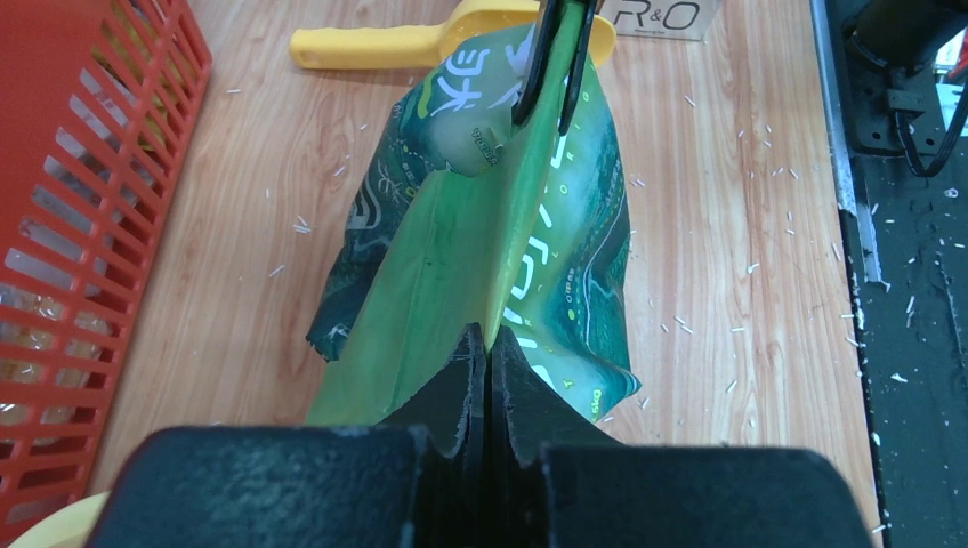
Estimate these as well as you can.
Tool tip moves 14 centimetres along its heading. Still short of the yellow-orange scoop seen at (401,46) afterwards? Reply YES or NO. YES
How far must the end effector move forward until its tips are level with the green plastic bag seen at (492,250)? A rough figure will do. 2 centimetres
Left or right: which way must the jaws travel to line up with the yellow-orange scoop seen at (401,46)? left
